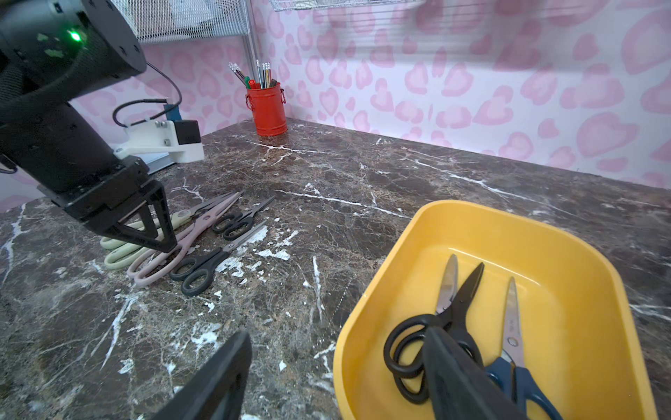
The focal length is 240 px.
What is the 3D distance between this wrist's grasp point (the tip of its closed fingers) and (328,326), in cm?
15.5

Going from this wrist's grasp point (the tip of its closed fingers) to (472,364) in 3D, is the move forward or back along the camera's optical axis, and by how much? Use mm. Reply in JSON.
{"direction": "back", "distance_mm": 25}

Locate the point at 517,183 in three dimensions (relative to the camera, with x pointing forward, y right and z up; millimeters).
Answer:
(416, 327, 45)

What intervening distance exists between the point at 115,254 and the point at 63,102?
22.3 centimetres

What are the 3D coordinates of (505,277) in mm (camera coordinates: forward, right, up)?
(268, 197, -71)

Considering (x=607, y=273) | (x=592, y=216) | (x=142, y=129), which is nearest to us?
(x=607, y=273)

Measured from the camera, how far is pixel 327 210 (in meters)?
0.389

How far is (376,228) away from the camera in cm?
34.8

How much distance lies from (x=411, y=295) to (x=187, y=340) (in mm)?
236

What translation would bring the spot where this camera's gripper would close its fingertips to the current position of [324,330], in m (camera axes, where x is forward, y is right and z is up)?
(0.141, -0.010, -0.062)

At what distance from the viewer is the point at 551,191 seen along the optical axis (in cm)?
39.1

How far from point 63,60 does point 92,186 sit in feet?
0.289

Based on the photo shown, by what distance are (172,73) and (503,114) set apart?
2.710ft

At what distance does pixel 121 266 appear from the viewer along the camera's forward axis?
31.2 cm

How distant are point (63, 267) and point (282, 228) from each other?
0.991ft

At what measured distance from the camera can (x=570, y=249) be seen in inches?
8.83

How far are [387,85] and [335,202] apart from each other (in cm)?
36.8

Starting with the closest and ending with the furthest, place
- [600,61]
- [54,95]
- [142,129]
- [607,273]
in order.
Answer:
[54,95], [607,273], [142,129], [600,61]

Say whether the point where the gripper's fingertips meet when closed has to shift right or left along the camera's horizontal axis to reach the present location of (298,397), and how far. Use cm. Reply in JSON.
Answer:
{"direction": "left", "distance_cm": 2.9}

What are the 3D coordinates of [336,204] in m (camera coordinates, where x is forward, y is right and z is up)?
(0.399, 0.005, 0.009)

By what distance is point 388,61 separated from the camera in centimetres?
56.9

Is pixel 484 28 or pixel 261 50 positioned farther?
pixel 261 50

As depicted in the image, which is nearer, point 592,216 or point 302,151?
point 592,216

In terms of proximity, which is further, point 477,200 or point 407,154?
point 407,154

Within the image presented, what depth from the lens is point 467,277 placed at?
0.271 metres

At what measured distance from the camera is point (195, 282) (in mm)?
291

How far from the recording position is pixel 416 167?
483 mm
